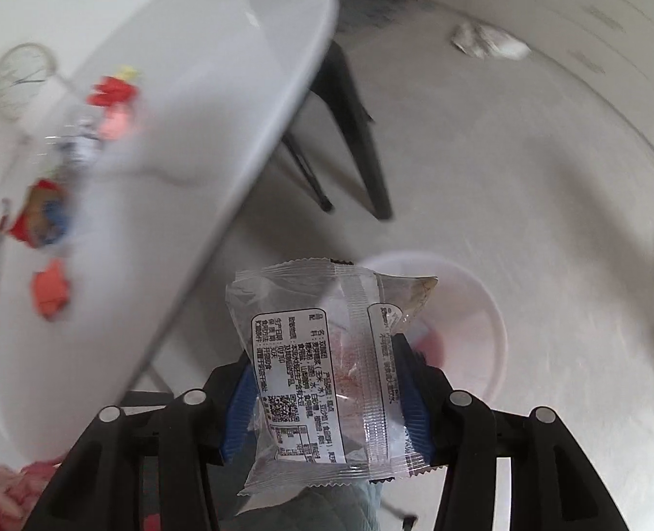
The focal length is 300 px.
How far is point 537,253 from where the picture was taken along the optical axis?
0.799 m

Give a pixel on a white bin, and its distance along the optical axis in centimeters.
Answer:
(466, 330), 43.5 centimeters

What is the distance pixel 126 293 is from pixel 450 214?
0.926m

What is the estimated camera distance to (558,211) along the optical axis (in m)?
0.809

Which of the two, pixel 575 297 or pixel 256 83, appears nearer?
pixel 256 83

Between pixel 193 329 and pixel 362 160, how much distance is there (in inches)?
33.05

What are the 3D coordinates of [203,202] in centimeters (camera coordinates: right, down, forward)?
(-8.6, -4.4, 19.3)

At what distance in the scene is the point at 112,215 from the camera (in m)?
0.223

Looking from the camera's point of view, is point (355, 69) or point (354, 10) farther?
point (354, 10)

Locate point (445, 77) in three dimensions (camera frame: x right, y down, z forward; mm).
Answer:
(533, -844, 1070)

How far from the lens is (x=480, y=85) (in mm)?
1018

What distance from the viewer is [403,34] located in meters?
1.216

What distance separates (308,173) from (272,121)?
25.66 inches

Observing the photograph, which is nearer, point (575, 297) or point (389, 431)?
point (389, 431)

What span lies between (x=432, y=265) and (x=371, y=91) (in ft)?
3.503

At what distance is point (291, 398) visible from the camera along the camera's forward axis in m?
0.092

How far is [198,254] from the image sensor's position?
0.597 feet

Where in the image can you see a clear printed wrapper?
(317, 364)

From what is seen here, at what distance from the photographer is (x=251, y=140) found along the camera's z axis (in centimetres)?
19.9
